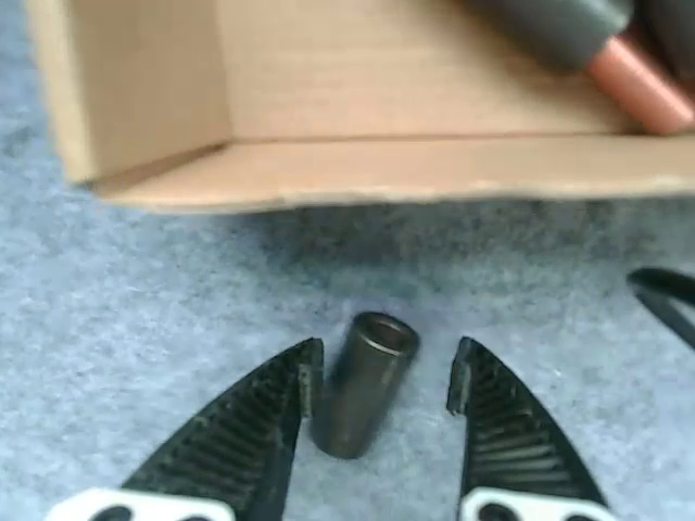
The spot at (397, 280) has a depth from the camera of 12 cm.
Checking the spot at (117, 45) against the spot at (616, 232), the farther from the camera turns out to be the spot at (616, 232).
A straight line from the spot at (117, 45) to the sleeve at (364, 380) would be 8 cm long.
